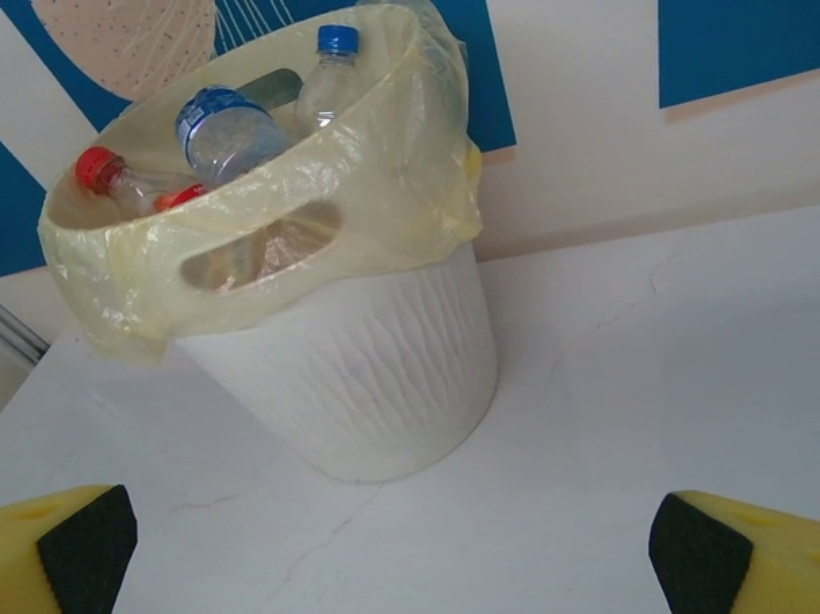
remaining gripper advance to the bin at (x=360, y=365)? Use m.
0.224 meters
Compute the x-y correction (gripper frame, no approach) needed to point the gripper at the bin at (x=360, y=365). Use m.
left by 0.019 meters / down by 0.105 meters
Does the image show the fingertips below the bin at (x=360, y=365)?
yes
